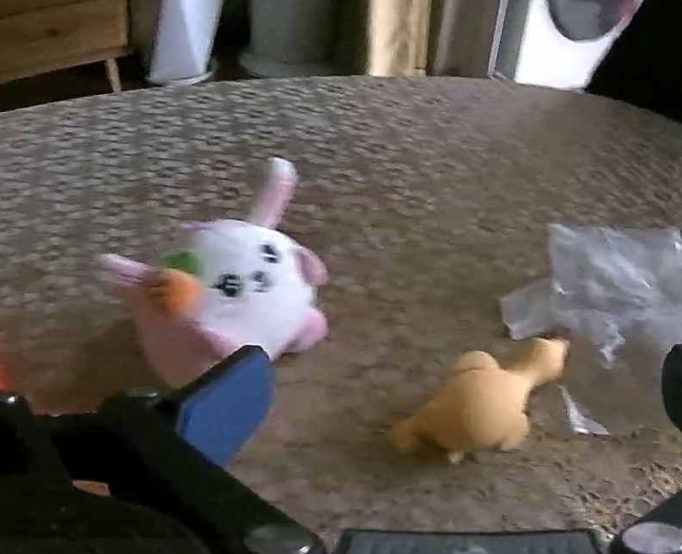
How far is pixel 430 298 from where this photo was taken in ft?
1.452

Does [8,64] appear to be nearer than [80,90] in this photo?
Yes

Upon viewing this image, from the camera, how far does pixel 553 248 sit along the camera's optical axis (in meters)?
0.429

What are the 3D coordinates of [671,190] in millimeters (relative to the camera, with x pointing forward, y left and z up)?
(575, -327, 82)

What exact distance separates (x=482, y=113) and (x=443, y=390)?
1.386ft

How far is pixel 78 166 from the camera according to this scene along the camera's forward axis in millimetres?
549

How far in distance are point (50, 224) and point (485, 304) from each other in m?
0.344

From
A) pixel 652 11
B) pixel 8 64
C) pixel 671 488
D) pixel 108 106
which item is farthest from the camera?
pixel 8 64

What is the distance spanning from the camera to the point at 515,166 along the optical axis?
59.2 cm

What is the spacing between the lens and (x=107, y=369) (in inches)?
14.88

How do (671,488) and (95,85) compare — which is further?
(95,85)

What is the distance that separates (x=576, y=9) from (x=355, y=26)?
77.8 centimetres

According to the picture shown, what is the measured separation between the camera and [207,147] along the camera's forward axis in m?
0.587

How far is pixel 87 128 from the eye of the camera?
23.60 inches

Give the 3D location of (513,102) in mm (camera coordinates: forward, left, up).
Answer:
(710, -199, 204)

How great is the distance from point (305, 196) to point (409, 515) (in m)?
0.297

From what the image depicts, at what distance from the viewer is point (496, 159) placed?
1.961ft

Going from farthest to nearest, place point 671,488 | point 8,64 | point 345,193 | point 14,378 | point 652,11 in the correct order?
point 8,64
point 652,11
point 345,193
point 14,378
point 671,488

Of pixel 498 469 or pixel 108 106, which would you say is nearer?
pixel 498 469

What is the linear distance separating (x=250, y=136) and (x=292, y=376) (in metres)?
0.301

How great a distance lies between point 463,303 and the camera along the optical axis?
0.439 metres

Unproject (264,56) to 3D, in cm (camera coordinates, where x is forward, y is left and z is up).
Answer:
(188.1, 25.1, 66.1)

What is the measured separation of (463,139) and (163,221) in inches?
12.12
